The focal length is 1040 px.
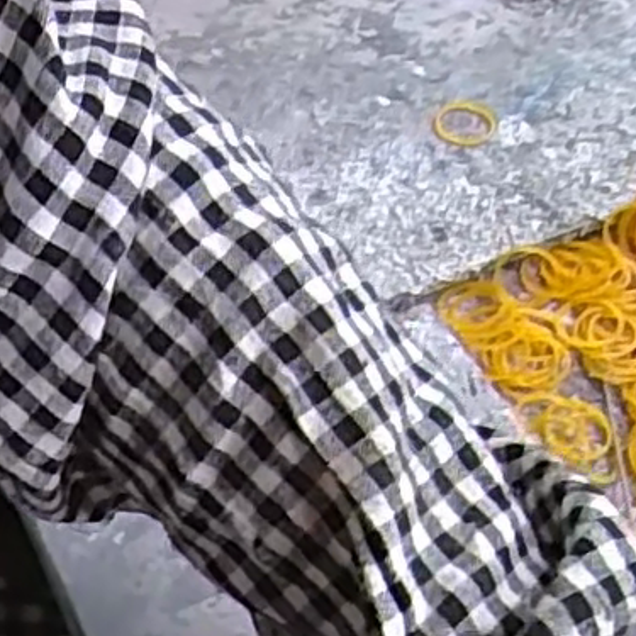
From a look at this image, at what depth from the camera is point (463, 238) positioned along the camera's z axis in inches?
18.28

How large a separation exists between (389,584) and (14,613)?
0.287 metres

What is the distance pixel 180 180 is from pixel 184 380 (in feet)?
0.144

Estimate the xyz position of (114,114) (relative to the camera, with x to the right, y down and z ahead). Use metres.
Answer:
(-0.043, -0.043, 0.221)

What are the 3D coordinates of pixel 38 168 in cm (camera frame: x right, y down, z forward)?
(-5.7, -3.0, 21.0)

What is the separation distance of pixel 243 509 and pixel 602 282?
0.914 feet

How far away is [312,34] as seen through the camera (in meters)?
0.531

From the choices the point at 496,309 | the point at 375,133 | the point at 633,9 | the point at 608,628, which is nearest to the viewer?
the point at 608,628

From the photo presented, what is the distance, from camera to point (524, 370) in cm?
43.8

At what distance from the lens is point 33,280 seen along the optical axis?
21.9 cm

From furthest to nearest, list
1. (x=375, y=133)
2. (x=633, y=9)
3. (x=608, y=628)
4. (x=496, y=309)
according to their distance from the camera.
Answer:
(x=633, y=9) → (x=375, y=133) → (x=496, y=309) → (x=608, y=628)

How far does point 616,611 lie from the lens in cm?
20.9

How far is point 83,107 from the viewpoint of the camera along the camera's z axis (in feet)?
0.698

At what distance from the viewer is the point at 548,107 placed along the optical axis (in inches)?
20.16

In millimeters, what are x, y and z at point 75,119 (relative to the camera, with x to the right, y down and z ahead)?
(-49, -40, 211)

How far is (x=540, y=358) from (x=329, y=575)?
0.241 meters

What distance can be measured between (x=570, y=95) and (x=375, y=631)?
0.373 meters

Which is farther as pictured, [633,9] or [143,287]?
[633,9]

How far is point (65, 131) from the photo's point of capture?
0.210m

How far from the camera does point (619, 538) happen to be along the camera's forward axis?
220 mm

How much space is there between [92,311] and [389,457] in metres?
0.070

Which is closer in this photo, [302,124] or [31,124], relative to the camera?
[31,124]

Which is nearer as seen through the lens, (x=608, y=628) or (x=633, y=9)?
(x=608, y=628)
